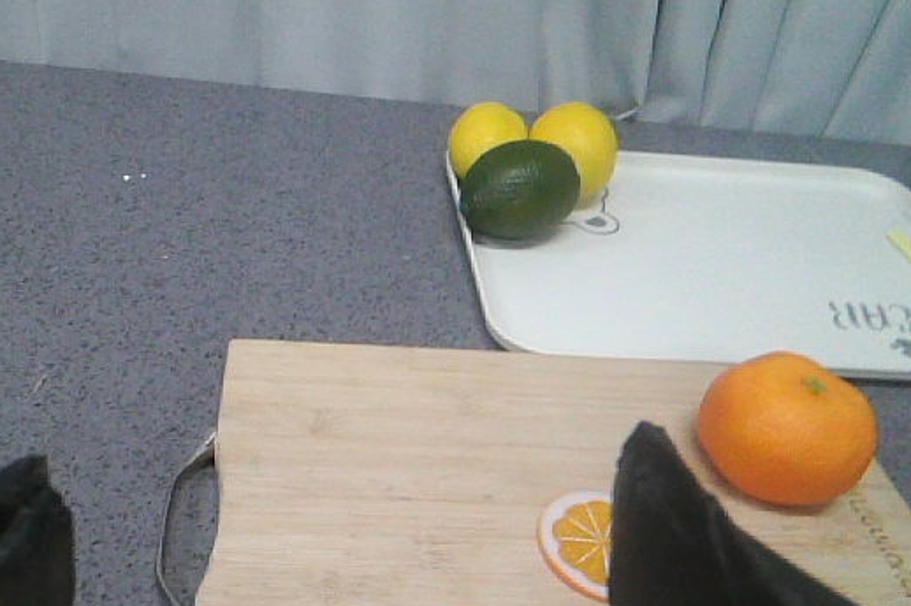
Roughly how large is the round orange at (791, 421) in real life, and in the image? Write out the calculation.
Physical span ≈ 6.9 cm
Endpoints: (747, 492), (825, 367)
Span in the image = sqrt((825 - 747)^2 + (492 - 367)^2) = 147 px
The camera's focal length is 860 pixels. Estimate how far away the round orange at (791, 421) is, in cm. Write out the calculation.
Distance = focal length * physical span / span in the image = 860 * 6.9 / 147 = 40.4 cm
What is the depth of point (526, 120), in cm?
76.4
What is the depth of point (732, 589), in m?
0.083
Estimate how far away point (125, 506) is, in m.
0.385
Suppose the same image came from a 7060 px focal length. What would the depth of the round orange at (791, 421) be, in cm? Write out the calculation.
Distance = focal length * physical span / span in the image = 7060 * 6.9 / 147 = 331.4 cm
